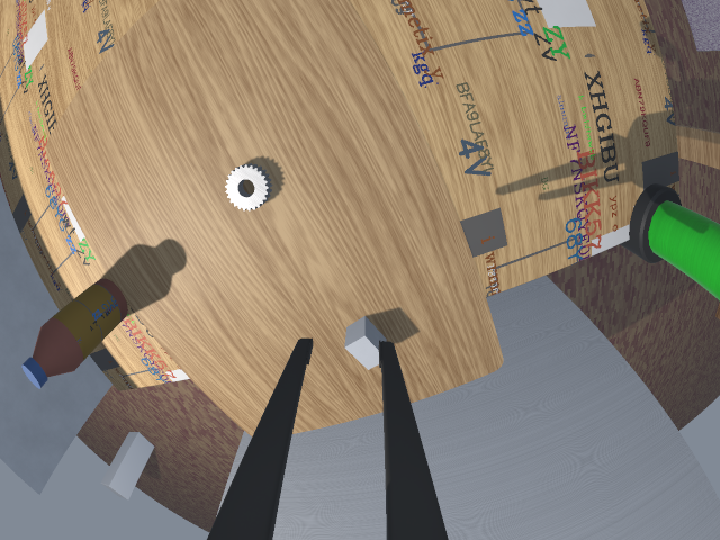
Prompt: What's the distance to the bottle near x=75, y=331 from the camera position in cm? A rough figure will do.
Response: 20

Prompt: So how far away from us is the block near x=363, y=342 in this picture in cm? A rough figure will do.
Response: 26

Prompt: farther from camera: pixel x=541, y=72 or pixel x=633, y=321?
Response: pixel x=633, y=321

Prompt: Give me the depth of pixel x=313, y=309. In cm, please. A rough figure will do.
Response: 28

Prompt: What's the depth of the gear near x=240, y=191 in this frame in cm? A rough figure will do.
Response: 22

Prompt: Tell me how far into the scene pixel x=433, y=11 sits, measured from the camera. In cm, please. A rough figure will do.
Response: 17

Prompt: Tell me how far into the scene pixel x=567, y=203 sits, measured from the camera. In cm, please. A rough figure will do.
Response: 23

Prompt: Say the depth of pixel x=477, y=425. In cm, please. A rough figure will do.
Response: 48

